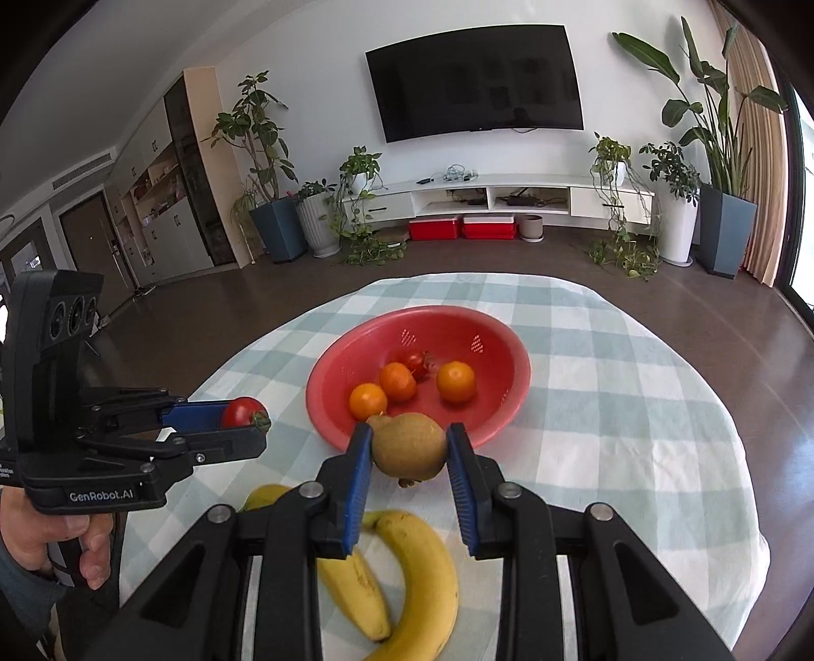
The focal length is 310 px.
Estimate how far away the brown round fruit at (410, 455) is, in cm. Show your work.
Actual size ≈ 2.5 cm
Endpoints: (404, 412), (414, 481)
Size in pixels = √((414 - 404)² + (481 - 412)²) = 70 px
Depth = focal length · actual size / size in pixels = 310 · 2.5 / 70 = 11.1 cm
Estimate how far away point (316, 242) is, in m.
2.21
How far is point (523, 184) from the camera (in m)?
1.51
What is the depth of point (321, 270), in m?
2.09
